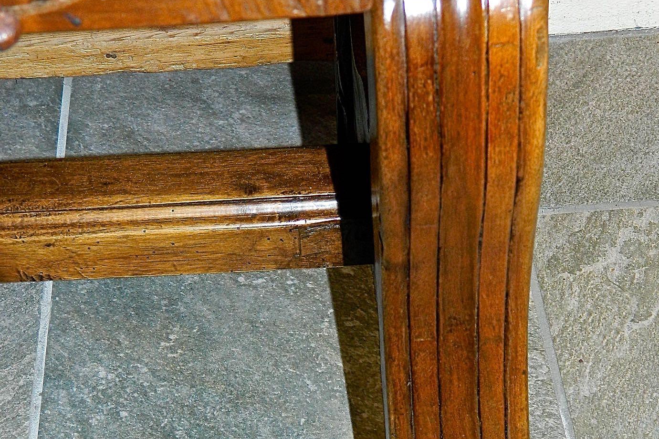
closer one (the stone tile at column 225, row 388, the surface at column 395, row 214):
the surface at column 395, row 214
shallower of the surface at column 302, row 238 and the surface at column 255, row 120:
the surface at column 302, row 238
the surface at column 59, row 141 depth (from camera):
1.49 meters
